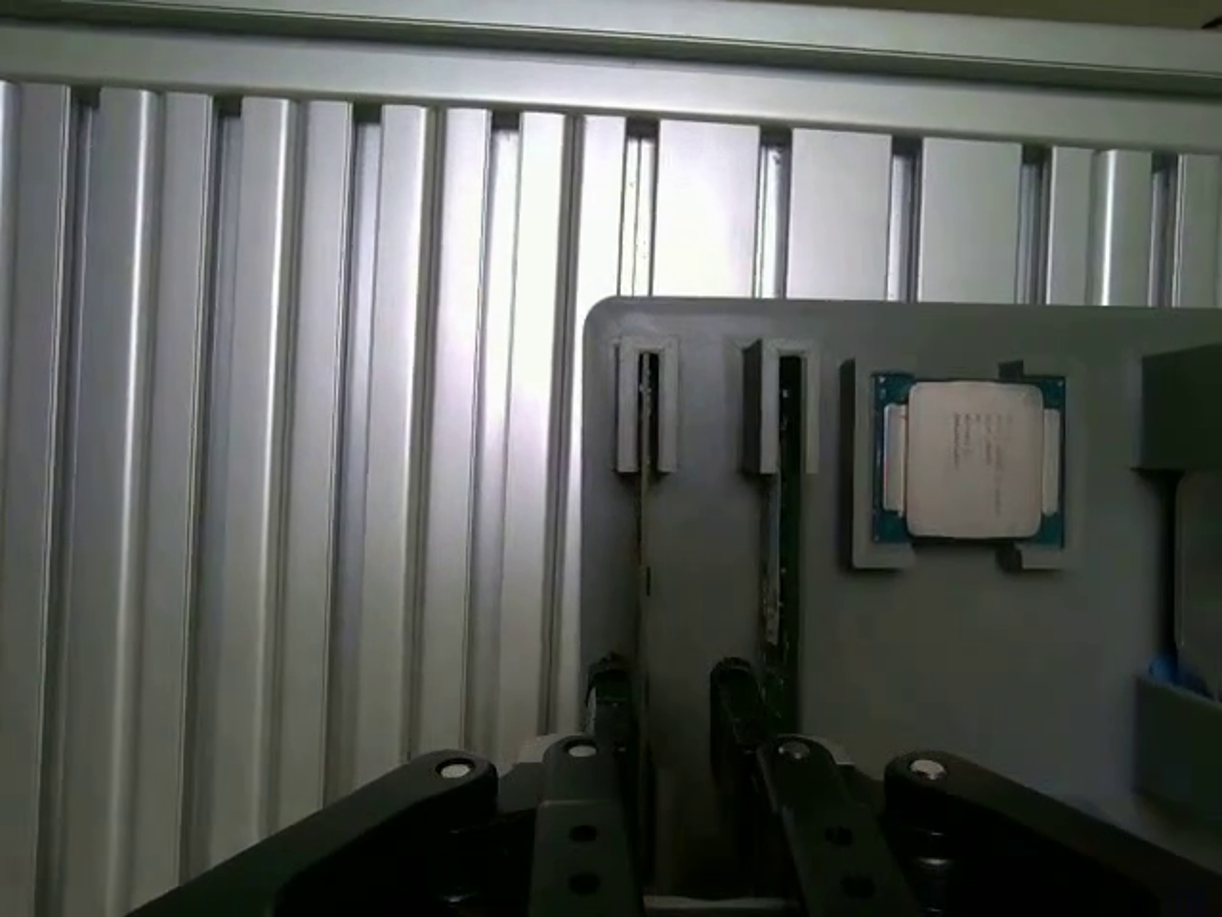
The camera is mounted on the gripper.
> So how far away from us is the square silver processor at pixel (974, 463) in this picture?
I'd say 200mm.
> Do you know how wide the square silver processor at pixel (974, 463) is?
I'd estimate 39mm.
